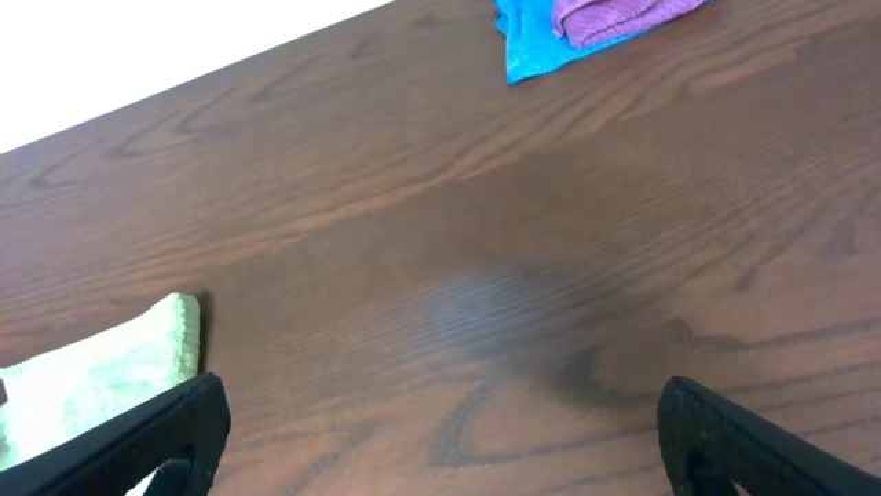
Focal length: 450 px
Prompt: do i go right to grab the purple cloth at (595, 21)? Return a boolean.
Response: true

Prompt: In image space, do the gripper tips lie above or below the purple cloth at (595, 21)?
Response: The gripper tips appear below the purple cloth at (595, 21) in the picture.

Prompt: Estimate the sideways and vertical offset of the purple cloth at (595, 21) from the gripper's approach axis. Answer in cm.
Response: It's 15.1 cm right and 9.1 cm up in the gripper's frame.

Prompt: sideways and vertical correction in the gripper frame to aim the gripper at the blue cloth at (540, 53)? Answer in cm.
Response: To line the gripper up with the blue cloth at (540, 53) in its own frame, it should move 10.2 cm right and 6.2 cm up.

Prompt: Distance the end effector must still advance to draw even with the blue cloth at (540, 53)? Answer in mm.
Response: Still 419 mm.

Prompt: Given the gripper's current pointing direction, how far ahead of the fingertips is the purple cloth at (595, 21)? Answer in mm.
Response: Approx. 412 mm.

